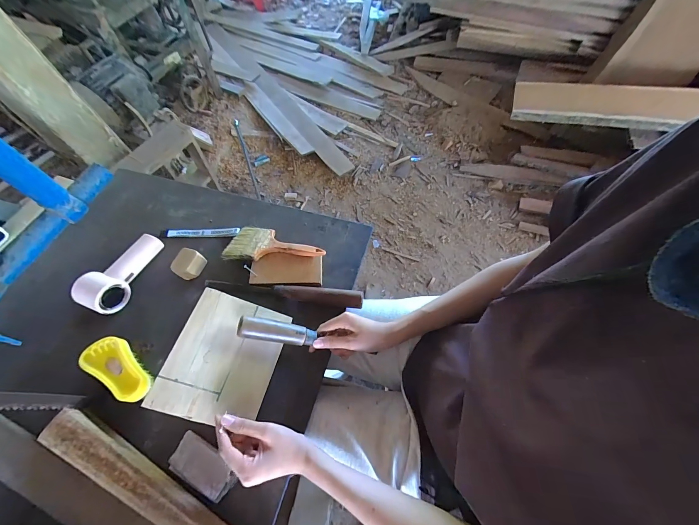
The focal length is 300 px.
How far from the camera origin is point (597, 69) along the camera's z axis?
66.61 inches

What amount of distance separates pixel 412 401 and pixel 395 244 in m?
1.116

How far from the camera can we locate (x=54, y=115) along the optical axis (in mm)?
971

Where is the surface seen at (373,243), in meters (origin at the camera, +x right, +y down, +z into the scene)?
(0.124, -0.099, 1.517)

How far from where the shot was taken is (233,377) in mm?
434

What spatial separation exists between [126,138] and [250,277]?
1312mm

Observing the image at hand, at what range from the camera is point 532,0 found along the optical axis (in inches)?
64.74

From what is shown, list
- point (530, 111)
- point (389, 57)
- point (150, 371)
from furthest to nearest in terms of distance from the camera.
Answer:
point (389, 57) → point (530, 111) → point (150, 371)

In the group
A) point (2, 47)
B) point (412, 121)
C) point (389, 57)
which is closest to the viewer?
point (2, 47)

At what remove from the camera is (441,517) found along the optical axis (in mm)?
334

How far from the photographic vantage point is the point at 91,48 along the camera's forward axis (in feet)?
4.483

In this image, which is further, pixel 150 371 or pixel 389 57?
pixel 389 57

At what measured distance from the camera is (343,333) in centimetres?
47.3

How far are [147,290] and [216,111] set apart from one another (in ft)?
6.245

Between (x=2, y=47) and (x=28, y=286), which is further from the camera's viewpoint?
(x=2, y=47)

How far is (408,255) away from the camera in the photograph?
1475mm

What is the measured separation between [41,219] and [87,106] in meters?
1.003

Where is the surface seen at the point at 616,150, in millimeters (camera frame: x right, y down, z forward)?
(1416, -591, 1571)

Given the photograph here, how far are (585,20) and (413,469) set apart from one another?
2364 mm

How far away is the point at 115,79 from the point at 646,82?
247.2cm

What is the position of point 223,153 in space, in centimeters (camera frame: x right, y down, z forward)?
(-80.1, -69.5, 188.4)

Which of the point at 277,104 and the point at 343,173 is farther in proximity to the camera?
the point at 277,104

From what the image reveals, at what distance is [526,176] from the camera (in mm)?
1630
